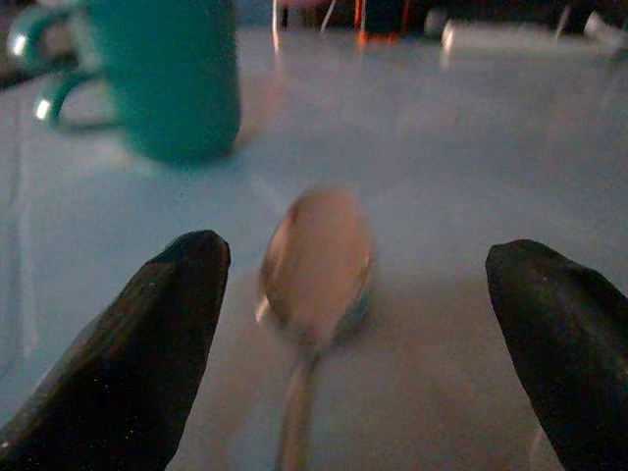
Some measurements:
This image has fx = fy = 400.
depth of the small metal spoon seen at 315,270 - 12.5 cm
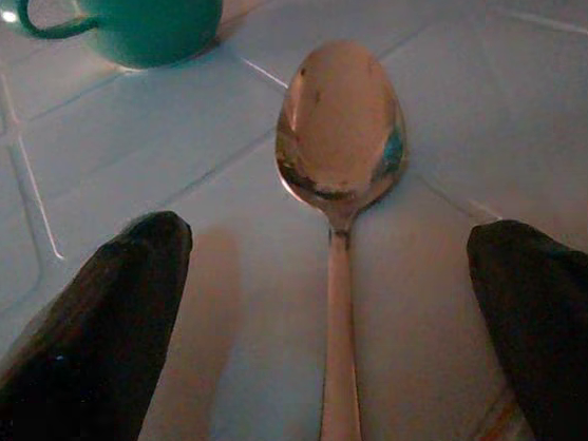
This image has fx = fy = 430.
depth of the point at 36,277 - 12.6 cm
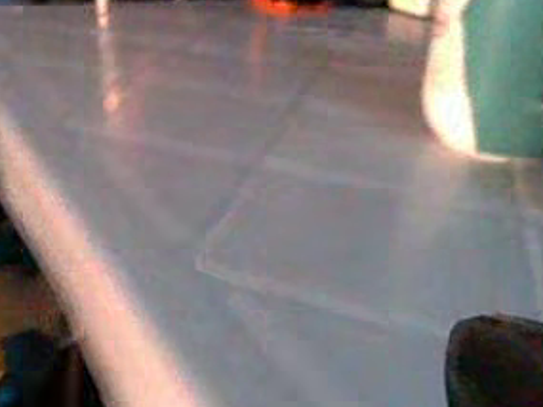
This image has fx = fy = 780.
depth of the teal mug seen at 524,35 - 31.8 cm
